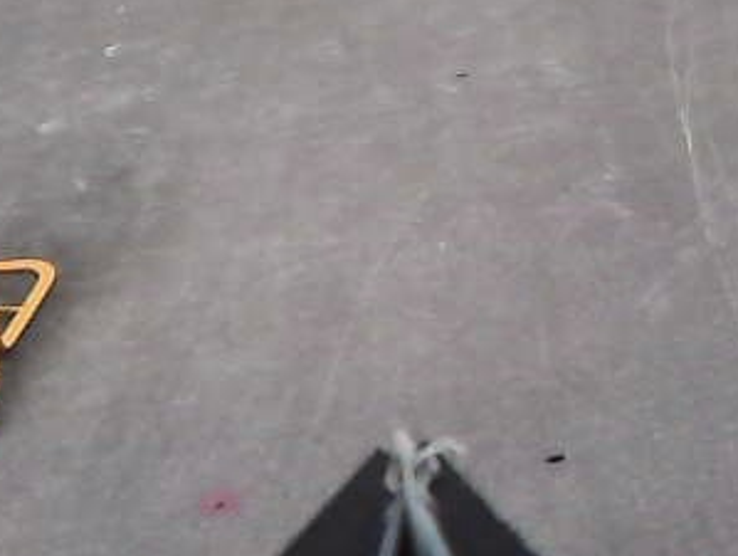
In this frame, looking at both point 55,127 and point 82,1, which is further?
point 82,1

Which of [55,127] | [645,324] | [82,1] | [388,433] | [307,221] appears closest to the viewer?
[388,433]

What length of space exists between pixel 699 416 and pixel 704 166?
13.3 cm

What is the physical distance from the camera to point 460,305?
0.353 m

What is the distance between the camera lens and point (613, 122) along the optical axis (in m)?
0.438

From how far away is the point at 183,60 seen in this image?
1.796 feet

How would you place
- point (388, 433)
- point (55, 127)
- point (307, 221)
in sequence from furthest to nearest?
point (55, 127) > point (307, 221) > point (388, 433)

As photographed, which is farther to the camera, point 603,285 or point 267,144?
point 267,144

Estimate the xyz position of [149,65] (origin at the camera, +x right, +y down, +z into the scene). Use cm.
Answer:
(-10.7, -10.4, 54.7)

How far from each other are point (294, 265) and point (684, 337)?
13.5 cm

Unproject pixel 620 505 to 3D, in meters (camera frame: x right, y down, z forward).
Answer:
(0.063, 0.057, 0.277)

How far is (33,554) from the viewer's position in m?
0.293

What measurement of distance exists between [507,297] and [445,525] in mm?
250

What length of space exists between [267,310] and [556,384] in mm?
102

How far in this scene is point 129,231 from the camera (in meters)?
0.421

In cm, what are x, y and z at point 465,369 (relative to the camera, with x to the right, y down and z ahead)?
(2.8, 2.7, 32.8)

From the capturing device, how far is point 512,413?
0.309 meters

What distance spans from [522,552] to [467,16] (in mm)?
473

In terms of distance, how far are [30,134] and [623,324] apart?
0.292 metres

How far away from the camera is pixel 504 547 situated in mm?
103

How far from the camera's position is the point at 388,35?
54.0cm

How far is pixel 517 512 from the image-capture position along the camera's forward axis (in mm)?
280

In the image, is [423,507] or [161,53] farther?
[161,53]
